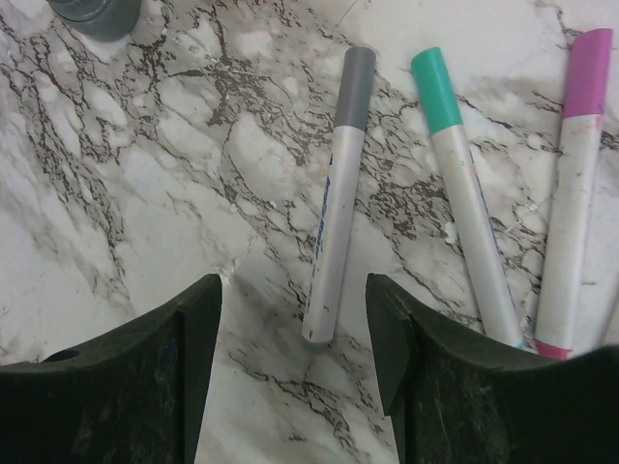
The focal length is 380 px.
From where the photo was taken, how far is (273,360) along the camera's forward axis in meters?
0.168

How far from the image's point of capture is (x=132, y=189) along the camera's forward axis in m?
0.170

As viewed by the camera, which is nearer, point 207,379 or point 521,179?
point 207,379

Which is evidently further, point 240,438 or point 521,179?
point 240,438

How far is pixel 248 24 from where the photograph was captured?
15.8cm

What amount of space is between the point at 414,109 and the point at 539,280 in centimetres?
8.5

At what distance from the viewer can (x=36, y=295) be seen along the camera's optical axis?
0.590 feet

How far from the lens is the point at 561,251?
14.4cm

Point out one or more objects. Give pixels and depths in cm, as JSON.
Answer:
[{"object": "marble table", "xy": [145, 193], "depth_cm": 16.9}, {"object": "pink-capped pen", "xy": [571, 193], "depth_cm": 14.0}, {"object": "grey-capped pen", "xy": [334, 213], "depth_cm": 15.4}, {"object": "teal-capped pen", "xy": [464, 203], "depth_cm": 14.5}]

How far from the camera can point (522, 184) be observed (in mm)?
149

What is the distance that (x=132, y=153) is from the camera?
169 millimetres

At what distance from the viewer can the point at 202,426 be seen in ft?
0.572

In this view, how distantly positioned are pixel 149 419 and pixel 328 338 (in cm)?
9.1

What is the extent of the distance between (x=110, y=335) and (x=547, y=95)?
0.553ft

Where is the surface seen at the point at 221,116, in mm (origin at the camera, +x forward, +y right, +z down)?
(162, -39, -50)

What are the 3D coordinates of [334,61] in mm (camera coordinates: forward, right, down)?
(155, 9, -70)

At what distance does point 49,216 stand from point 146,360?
13.6 centimetres

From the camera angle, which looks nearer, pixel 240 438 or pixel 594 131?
pixel 594 131
